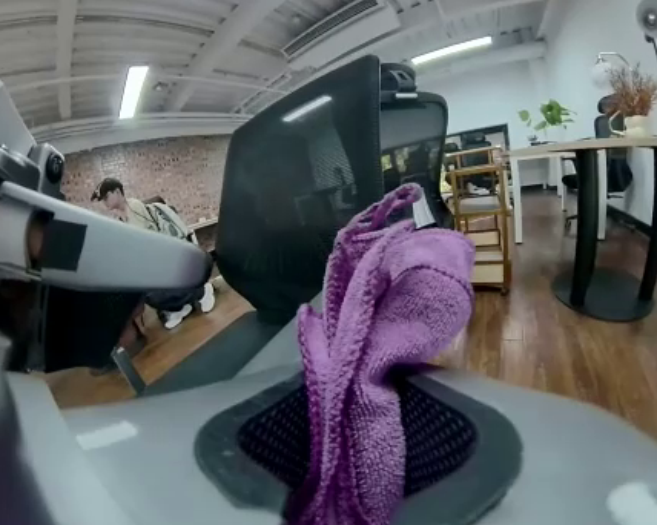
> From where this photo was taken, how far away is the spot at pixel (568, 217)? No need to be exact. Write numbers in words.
one thousand four hundred eighteen millimetres
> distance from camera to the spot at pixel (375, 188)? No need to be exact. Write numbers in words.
three hundred twenty-five millimetres
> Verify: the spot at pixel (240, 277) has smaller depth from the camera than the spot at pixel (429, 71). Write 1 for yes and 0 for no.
1
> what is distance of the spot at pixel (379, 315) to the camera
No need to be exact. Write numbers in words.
eighty-two millimetres
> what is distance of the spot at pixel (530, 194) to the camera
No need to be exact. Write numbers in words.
two thousand nine hundred thirty-two millimetres
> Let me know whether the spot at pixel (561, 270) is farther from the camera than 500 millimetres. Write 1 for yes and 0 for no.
1
